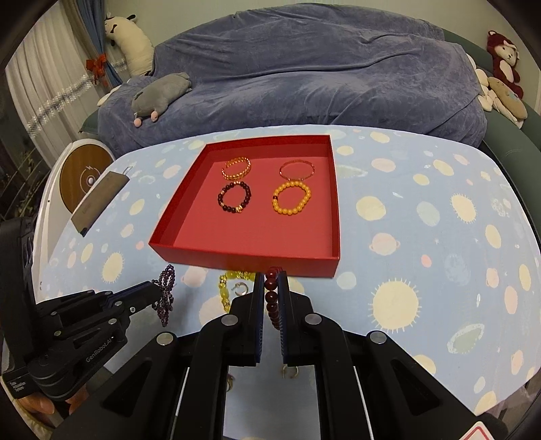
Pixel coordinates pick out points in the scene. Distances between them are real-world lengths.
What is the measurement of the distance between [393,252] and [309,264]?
122 mm

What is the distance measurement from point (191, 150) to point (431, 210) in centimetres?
53.4

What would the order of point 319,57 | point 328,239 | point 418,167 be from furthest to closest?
point 319,57 → point 418,167 → point 328,239

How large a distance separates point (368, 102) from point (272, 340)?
910 mm

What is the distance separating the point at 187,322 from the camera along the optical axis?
232 millimetres

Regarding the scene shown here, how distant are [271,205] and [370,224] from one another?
5.92 inches

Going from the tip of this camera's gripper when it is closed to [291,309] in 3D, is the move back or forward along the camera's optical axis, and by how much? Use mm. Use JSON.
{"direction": "back", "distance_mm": 45}

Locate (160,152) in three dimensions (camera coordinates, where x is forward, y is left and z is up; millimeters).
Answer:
(522, 325, 219)

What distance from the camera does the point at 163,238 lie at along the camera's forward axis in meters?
0.28

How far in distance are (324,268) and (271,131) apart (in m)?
0.37

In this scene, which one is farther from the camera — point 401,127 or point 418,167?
point 401,127

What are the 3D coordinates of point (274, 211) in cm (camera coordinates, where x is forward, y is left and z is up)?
(31.1, -0.4, 2.4)

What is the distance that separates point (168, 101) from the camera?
922 millimetres

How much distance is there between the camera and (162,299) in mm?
166

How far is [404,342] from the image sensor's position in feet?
0.57

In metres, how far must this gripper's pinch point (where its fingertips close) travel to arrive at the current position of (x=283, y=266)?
0.10

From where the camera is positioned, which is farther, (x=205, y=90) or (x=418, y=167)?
(x=205, y=90)

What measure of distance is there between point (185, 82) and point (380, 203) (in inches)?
53.50

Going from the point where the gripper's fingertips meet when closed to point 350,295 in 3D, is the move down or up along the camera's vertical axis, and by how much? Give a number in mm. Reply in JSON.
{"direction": "down", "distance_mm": 42}

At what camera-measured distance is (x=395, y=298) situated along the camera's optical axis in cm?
20.7

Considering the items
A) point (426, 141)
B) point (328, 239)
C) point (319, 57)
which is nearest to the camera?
point (328, 239)

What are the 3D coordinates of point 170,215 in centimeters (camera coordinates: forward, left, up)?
(29.5, 15.4, 1.9)

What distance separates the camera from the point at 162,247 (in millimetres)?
244

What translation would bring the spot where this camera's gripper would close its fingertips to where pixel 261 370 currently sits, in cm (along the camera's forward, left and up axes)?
(6.0, 1.2, -11.7)

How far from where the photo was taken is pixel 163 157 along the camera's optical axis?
49.4cm

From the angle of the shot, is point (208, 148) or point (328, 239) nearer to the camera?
point (328, 239)

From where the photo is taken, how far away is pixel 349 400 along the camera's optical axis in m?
0.04
